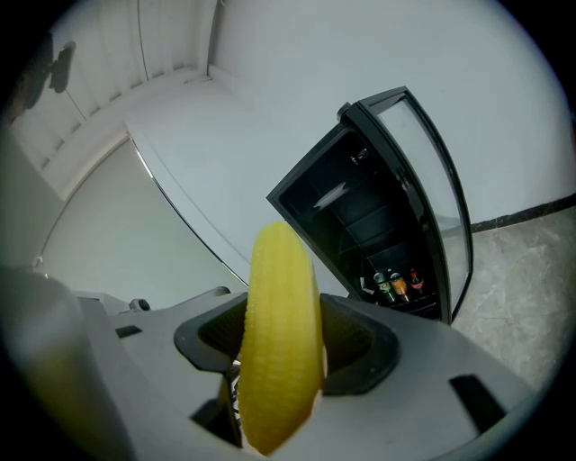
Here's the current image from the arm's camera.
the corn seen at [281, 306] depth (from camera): 7.6 centimeters
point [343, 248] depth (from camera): 62.0 centimeters
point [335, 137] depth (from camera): 30.6 centimeters
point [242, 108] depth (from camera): 97.8 centimeters
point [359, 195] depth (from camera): 61.4 centimeters
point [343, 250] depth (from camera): 61.0 centimeters
